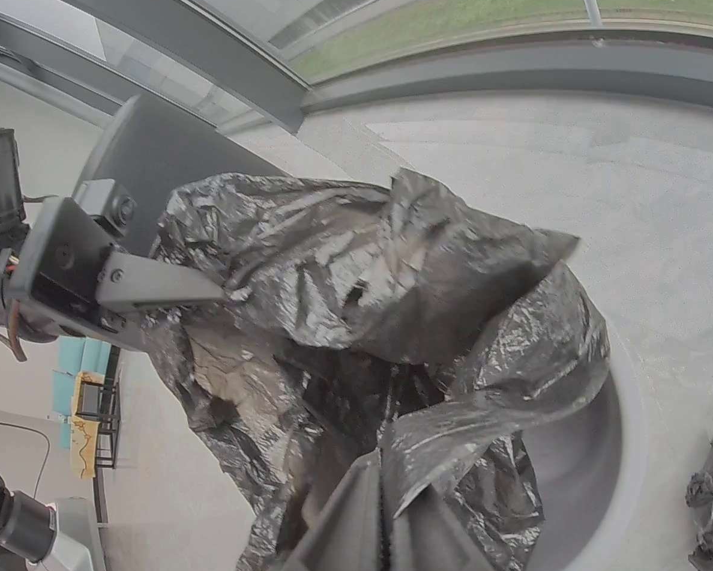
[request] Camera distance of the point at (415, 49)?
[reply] The depth is 584 mm.
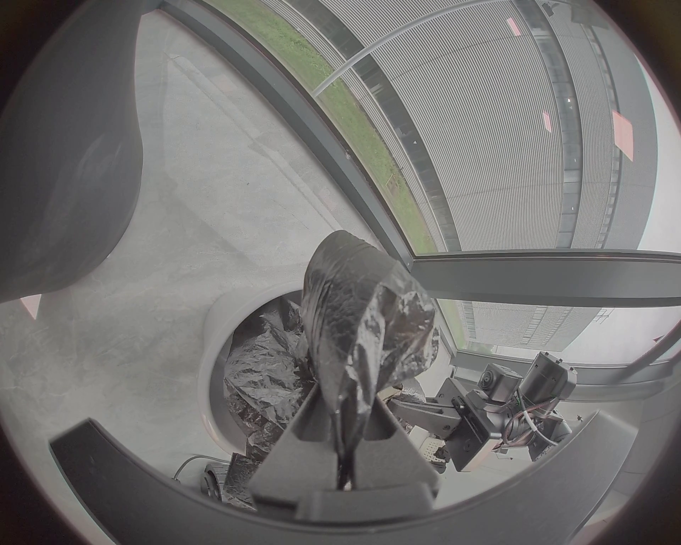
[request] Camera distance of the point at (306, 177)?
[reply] The depth is 454 mm.
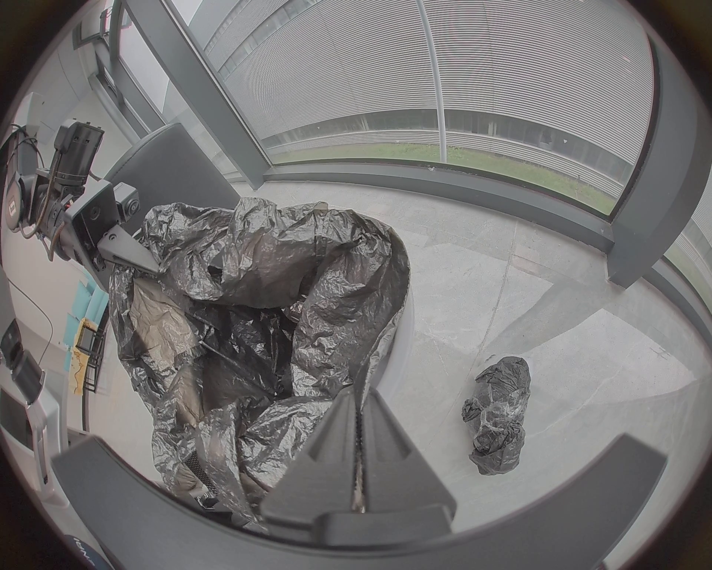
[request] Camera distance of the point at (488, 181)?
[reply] The depth is 398 mm.
